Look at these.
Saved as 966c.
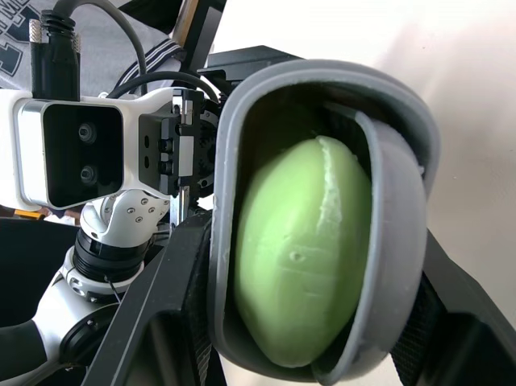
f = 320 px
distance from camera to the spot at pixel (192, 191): 16 cm
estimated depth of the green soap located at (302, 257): 6 cm
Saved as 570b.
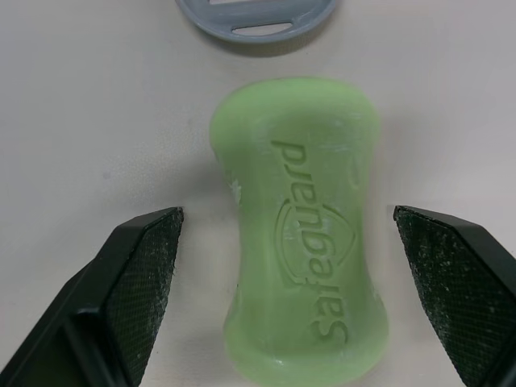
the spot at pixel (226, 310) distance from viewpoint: 10 cm
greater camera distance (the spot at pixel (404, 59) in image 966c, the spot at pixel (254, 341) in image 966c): The spot at pixel (404, 59) in image 966c
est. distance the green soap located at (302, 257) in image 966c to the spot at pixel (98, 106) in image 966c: 12 cm
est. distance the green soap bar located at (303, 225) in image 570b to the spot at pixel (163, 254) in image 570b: 4 cm
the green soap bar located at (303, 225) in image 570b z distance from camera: 8 cm
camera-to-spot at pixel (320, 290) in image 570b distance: 8 cm
